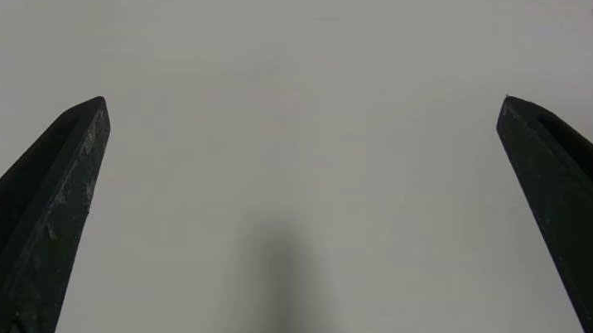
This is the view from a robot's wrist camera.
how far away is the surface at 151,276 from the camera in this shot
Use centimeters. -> 19.3 cm
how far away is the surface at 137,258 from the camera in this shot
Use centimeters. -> 19.7 cm
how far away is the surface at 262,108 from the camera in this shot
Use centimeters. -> 25.5 cm
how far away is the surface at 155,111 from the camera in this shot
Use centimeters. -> 24.6 cm
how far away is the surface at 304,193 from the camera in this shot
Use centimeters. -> 22.5 cm
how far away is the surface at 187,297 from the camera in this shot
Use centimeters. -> 18.9 cm
